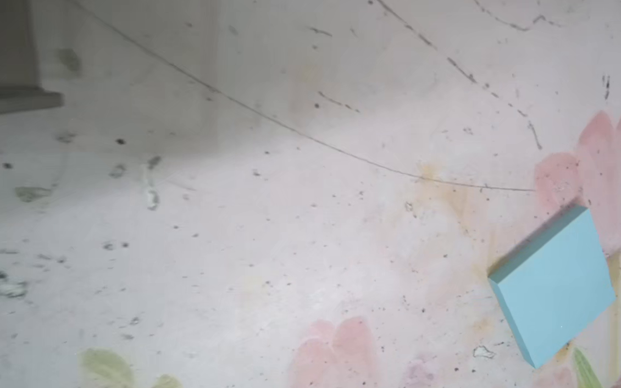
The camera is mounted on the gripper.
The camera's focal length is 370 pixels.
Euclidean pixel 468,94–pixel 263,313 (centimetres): 15
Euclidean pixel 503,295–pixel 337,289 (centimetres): 10
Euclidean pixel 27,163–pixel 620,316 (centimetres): 37
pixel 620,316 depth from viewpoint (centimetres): 25
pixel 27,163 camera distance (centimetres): 16
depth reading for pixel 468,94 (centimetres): 19
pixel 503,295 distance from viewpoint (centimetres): 21
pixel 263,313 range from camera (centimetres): 19
